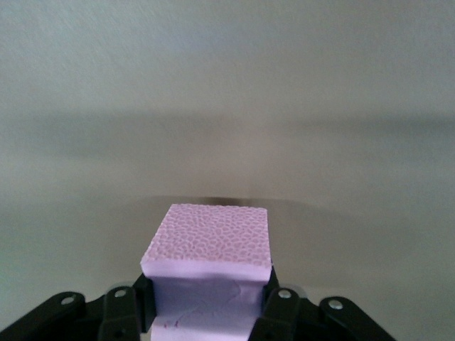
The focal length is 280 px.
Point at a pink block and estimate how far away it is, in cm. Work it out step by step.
Location: (206, 261)
Edge pixels: (143, 272), (270, 272)
Size in pixels = 270 - 143 = 127 px
Actual size ≈ 5.8 cm
Depth = focal length × actual size / size in pixels = 280 × 5.8 / 127 = 12.8 cm
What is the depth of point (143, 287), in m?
0.12
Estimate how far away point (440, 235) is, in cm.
20.1
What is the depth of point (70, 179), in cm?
20.3
